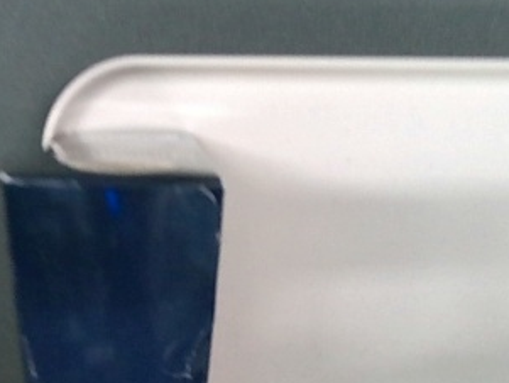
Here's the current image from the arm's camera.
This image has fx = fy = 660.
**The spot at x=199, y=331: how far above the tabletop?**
12.4 cm.

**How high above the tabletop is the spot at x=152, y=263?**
12.7 cm.

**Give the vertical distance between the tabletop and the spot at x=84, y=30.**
0.0 cm.

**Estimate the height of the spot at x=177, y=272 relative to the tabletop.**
12.6 cm.

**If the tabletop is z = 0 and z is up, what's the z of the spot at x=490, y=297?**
0.0 cm.

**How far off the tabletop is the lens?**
25.1 cm.

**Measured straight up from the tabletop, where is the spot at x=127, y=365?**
12.9 cm.

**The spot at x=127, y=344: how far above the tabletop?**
12.9 cm.

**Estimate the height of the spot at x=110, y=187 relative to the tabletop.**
12.8 cm.

